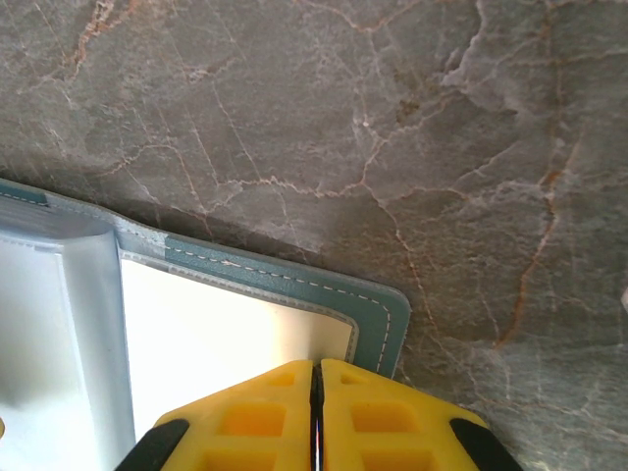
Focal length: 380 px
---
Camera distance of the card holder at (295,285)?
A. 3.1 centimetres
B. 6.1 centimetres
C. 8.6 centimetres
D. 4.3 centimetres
C
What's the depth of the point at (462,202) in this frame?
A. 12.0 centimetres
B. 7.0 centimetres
B
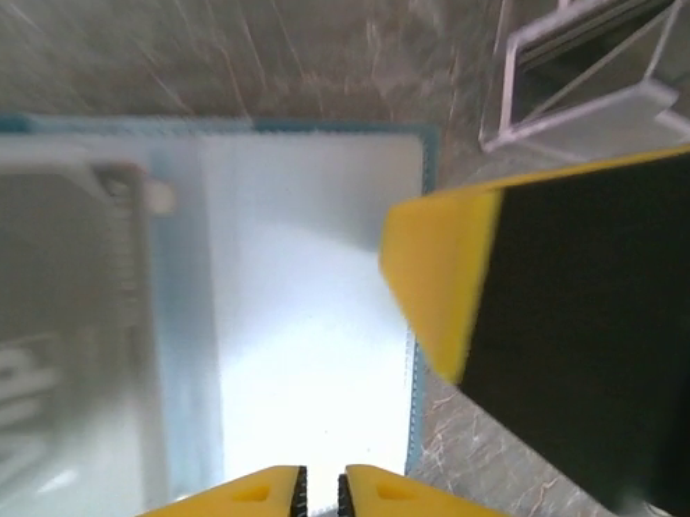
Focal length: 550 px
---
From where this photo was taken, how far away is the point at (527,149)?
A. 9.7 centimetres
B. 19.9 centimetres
B
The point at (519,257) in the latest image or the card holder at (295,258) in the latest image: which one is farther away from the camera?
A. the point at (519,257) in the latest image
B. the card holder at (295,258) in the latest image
B
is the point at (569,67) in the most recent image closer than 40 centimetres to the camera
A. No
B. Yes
B
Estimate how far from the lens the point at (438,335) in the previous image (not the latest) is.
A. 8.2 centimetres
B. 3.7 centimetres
A
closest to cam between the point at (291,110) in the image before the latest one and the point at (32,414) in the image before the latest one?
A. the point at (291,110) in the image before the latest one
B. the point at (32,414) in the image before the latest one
A
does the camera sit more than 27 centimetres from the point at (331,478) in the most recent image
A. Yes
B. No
B
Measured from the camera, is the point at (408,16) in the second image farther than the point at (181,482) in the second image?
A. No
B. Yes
B
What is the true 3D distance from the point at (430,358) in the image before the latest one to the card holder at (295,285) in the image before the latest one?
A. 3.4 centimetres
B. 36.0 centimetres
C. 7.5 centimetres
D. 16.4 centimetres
A
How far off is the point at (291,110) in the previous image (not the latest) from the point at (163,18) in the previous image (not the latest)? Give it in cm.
3.3 centimetres
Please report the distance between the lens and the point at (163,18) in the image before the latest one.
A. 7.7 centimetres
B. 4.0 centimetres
A
